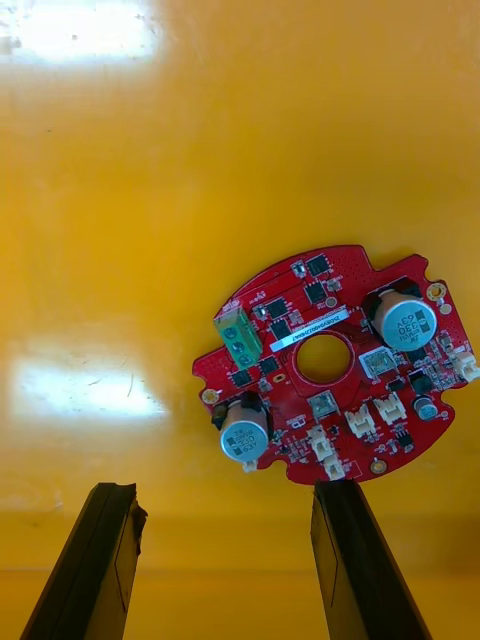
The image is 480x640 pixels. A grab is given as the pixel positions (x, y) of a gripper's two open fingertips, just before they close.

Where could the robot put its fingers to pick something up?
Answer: [[346, 349], [441, 267]]

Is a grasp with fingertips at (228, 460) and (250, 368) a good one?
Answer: Yes

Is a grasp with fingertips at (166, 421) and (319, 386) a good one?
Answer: Yes

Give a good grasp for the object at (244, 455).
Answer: [[242, 365], [244, 465]]

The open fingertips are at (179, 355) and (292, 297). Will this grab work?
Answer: Yes

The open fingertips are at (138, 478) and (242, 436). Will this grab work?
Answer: No

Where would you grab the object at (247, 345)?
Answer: [[198, 354], [283, 317]]

